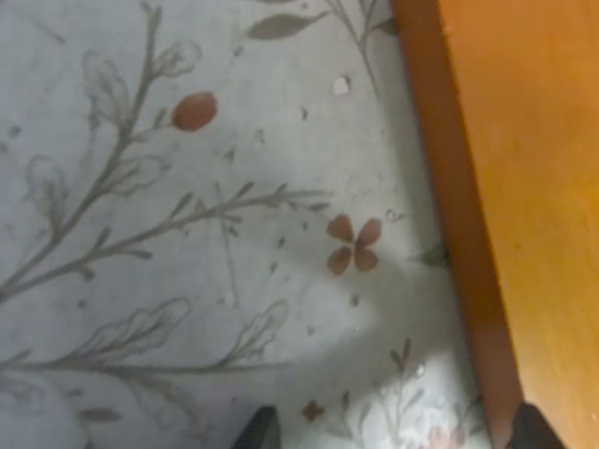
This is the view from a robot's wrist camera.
* **camera depth of the point at (236, 290):** 9.9 centimetres
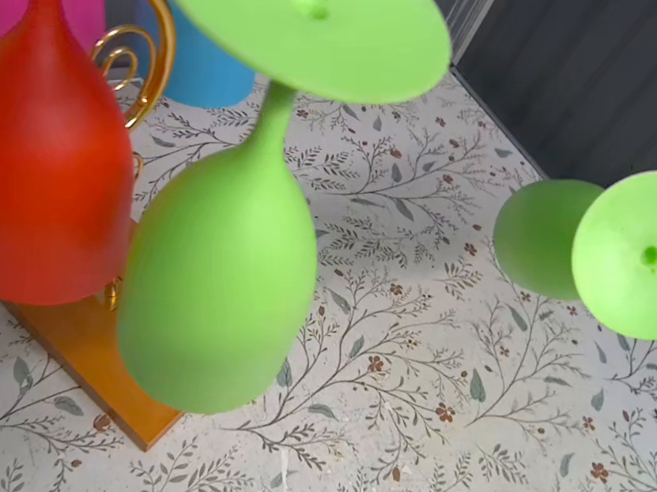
* **camera depth of the point at (335, 46):** 12.6 centimetres
